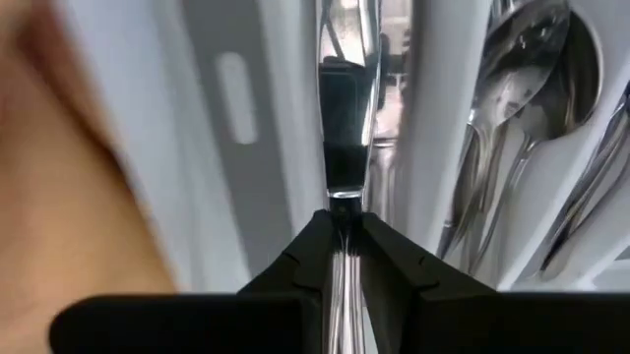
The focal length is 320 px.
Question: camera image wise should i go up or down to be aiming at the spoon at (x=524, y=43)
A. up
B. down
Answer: A

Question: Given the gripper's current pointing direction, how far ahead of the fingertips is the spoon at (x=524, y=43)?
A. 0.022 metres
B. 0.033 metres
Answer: B

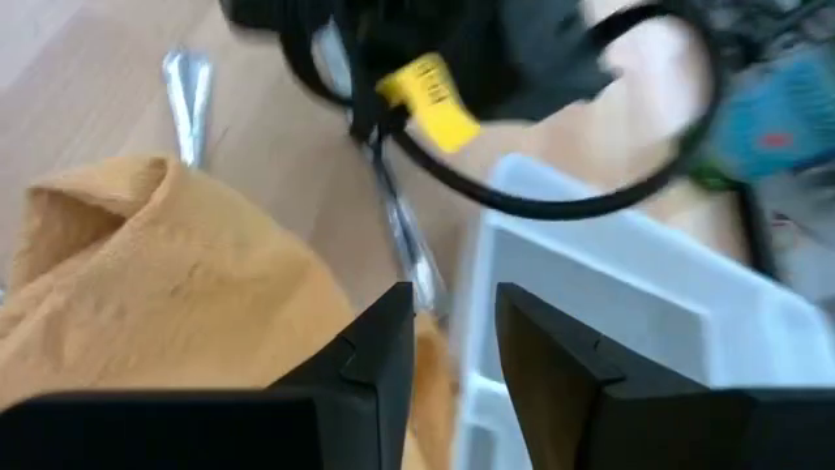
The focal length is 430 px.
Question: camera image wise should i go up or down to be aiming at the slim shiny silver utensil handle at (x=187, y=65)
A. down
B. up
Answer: B

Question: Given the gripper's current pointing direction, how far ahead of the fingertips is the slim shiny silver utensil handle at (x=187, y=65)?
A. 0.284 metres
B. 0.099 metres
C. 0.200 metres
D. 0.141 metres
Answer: D

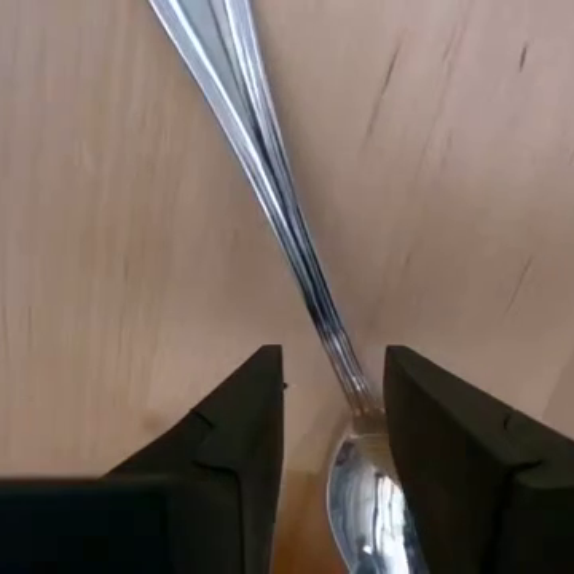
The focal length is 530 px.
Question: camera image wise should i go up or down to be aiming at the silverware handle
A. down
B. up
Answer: B

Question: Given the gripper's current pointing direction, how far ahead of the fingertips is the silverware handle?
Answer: 0.017 metres

